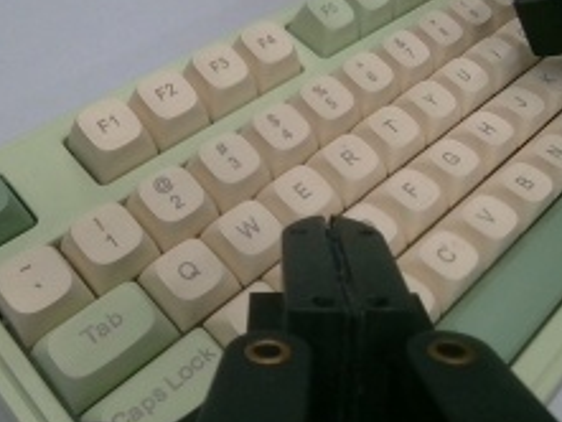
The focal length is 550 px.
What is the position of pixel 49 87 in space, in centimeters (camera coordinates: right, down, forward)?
(-8.7, -4.6, 20.7)

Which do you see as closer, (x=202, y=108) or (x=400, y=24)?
(x=202, y=108)

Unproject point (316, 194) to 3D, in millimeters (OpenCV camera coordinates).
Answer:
(9, -4, 148)

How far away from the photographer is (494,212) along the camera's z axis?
0.151 metres

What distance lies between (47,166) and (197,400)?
7.6 cm

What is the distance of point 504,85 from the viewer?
7.52 inches

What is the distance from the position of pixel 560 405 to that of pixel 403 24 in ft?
0.443

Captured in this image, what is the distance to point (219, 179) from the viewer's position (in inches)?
5.63

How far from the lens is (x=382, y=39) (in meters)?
0.195

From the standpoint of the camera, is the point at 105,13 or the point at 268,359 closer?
the point at 268,359

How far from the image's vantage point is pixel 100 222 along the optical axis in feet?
0.427

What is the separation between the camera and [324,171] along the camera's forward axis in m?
0.155

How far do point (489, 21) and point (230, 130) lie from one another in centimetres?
10.8

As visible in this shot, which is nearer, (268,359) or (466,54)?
(268,359)

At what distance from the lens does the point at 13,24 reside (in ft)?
0.750

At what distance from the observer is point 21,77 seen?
21.0cm

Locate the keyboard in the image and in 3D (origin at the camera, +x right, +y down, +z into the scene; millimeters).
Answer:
(151, 105), at (-35, -29, 151)
